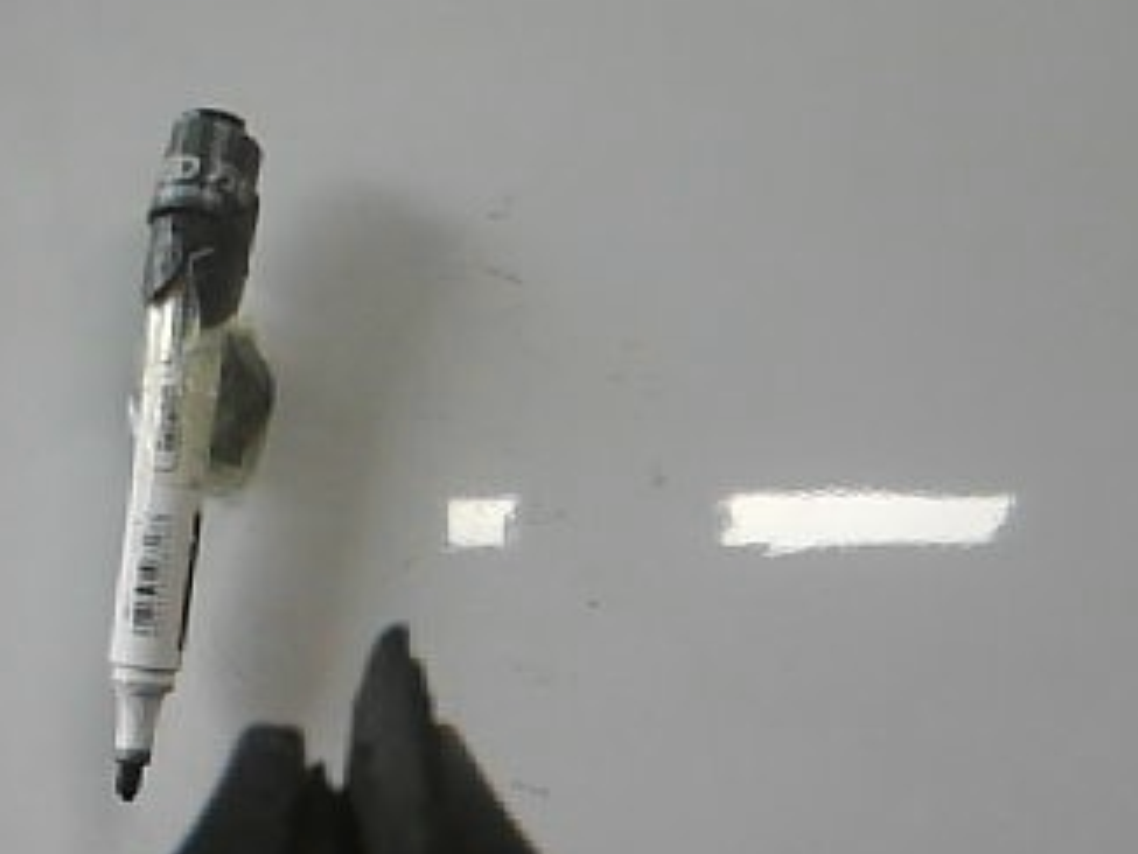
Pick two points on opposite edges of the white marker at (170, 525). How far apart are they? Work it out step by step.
Actual span ≈ 13.1 cm
Opposite edges: (145, 763), (214, 112)
Span in pixels = sqrt((214 - 145)^2 + (763 - 112)^2) = 655 px
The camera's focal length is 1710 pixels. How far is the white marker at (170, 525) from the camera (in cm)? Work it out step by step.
Distance = focal length * actual span / span in pixels = 1710 * 13.1 / 655 = 34.2 cm
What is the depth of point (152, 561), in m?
0.341
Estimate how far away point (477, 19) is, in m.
0.377
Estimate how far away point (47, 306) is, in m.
0.369
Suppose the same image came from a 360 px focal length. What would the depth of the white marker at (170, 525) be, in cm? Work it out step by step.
Distance = focal length * actual span / span in pixels = 360 * 13.1 / 655 = 7.2 cm
